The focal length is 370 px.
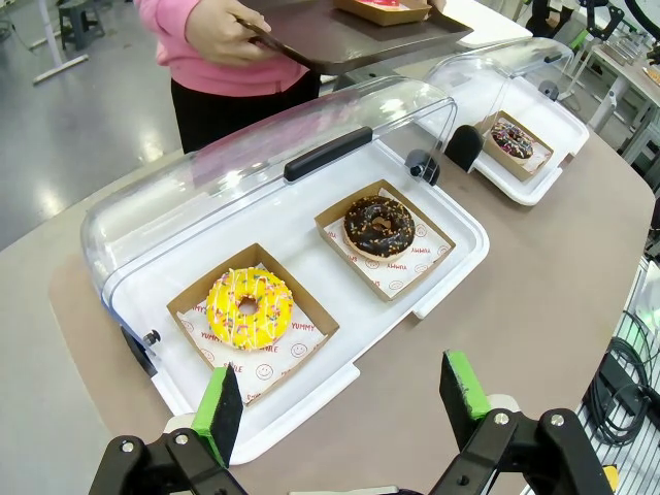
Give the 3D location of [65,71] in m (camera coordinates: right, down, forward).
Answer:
(-2.071, -1.422, 2.148)

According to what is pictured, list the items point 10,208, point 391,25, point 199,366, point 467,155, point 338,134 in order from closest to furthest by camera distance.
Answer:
point 338,134 → point 199,366 → point 391,25 → point 467,155 → point 10,208

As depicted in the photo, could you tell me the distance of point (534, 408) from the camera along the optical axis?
1.313 ft

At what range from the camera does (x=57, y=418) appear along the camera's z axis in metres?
0.978

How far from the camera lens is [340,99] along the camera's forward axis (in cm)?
37.4

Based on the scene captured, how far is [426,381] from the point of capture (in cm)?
40.9

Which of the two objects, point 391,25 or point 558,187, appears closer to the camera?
point 391,25

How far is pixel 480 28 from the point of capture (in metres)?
1.016

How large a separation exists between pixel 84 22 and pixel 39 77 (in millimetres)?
695

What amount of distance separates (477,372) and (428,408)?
0.268ft

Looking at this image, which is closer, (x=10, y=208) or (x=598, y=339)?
(x=598, y=339)

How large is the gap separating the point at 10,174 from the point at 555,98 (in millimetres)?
2599

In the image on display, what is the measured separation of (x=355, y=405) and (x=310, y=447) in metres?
0.067

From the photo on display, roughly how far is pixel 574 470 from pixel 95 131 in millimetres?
2399

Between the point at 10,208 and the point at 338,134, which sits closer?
the point at 338,134

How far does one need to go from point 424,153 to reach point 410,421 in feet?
1.162

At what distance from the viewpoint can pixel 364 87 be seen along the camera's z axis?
39.9 cm

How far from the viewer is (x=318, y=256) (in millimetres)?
470

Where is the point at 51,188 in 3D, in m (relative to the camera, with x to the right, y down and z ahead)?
(-1.491, -0.347, 1.584)

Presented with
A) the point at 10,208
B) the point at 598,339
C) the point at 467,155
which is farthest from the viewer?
the point at 10,208

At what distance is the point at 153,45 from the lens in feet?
7.750

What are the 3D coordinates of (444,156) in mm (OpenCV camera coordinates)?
(202, -169, 618)

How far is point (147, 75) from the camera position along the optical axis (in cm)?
213.0
